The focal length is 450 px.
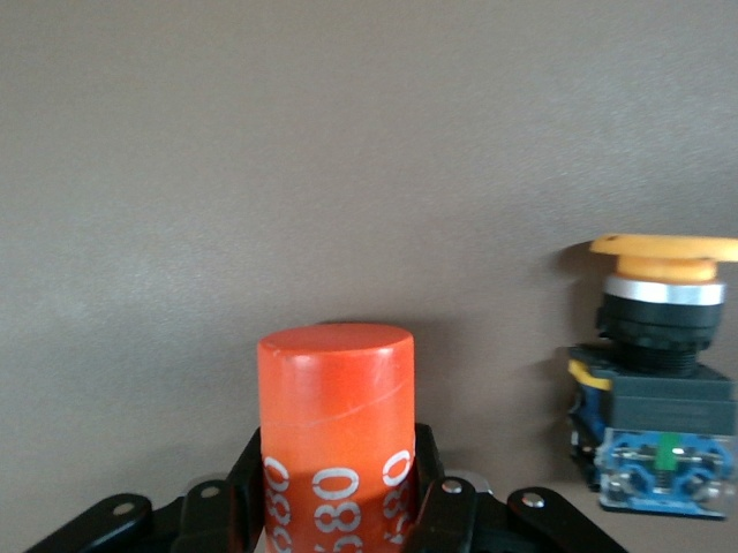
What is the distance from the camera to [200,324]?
160 mm

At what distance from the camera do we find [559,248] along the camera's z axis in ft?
0.48

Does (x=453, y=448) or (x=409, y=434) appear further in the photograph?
(x=453, y=448)

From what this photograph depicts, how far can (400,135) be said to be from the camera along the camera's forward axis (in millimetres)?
148

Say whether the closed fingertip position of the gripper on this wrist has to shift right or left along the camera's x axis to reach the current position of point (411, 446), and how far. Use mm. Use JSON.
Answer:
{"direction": "right", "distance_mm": 21}

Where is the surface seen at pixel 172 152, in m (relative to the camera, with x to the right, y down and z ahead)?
(-0.071, -0.046, 0.157)

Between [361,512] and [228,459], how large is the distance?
67 mm

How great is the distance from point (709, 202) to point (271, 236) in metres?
0.14

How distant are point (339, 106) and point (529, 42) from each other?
0.212 ft

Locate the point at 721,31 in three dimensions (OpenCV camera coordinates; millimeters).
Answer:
(106, -76, 136)

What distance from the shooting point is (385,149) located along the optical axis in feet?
0.49

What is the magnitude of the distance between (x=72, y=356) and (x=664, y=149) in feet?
0.72

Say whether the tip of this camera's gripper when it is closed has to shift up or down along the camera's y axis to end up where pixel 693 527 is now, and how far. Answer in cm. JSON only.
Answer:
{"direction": "down", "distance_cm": 2.0}

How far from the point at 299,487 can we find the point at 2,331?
13.7cm

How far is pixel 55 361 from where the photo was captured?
6.59 inches

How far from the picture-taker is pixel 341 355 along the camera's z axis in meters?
0.11

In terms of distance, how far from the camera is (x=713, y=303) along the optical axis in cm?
12.1

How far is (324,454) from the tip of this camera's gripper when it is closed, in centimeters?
5.2

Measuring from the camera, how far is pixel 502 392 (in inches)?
5.92

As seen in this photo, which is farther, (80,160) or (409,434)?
(80,160)

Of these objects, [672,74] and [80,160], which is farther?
[80,160]

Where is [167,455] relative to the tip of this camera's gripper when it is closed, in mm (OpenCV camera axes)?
(-66, 3, 1)

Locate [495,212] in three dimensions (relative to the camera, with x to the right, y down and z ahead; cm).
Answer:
(4.0, -2.3, 14.7)

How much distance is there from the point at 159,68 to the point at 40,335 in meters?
0.11

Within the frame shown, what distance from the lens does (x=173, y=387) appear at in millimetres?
163
